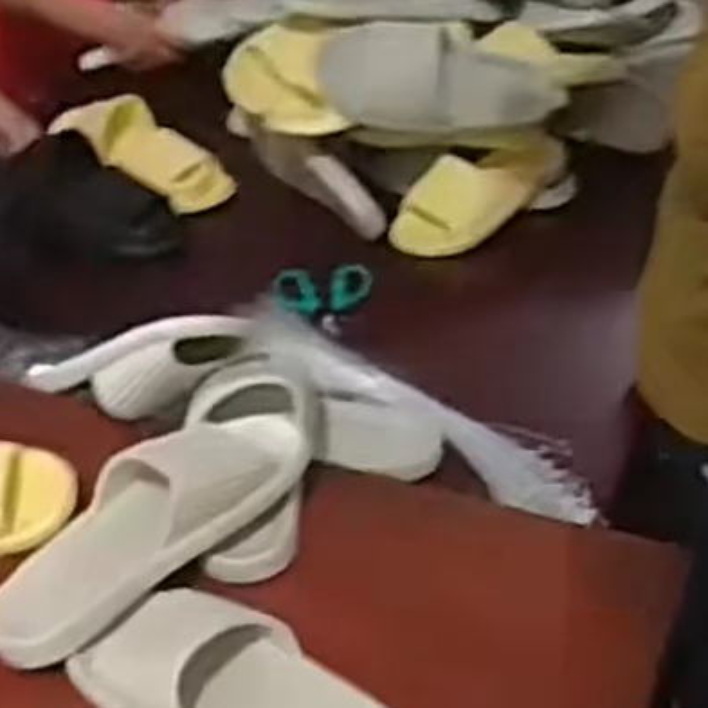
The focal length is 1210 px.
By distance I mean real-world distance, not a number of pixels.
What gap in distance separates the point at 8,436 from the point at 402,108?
2.108 ft

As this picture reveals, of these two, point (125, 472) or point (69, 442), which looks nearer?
point (125, 472)

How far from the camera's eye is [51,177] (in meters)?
1.57

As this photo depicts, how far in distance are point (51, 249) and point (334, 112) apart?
0.40 meters

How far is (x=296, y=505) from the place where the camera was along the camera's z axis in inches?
38.87

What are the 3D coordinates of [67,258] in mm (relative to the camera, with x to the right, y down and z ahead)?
(-364, -121, 1550)

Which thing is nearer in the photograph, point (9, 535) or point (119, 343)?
point (9, 535)

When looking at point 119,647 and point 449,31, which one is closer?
point 119,647

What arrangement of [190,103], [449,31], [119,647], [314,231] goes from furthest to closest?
1. [190,103]
2. [314,231]
3. [449,31]
4. [119,647]

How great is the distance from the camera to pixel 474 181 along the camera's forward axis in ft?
4.83

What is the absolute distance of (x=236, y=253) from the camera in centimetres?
160.1

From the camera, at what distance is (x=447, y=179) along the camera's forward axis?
4.893ft

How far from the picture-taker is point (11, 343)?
52.58 inches

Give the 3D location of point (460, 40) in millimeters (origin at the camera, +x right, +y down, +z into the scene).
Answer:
(125, -366, 1441)

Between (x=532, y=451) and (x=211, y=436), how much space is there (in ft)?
1.13

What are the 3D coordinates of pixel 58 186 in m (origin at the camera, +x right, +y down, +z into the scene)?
(-0.379, -0.214, 1.570)

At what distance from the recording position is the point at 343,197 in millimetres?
1520

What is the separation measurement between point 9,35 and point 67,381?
1058 millimetres

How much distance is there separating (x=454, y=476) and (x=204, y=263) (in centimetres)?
61.4

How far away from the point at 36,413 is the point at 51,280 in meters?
0.43

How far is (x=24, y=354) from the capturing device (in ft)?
4.39

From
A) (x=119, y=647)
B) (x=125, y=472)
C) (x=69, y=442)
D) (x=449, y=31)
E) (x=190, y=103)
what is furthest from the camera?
(x=190, y=103)

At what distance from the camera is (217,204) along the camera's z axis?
1.62 metres
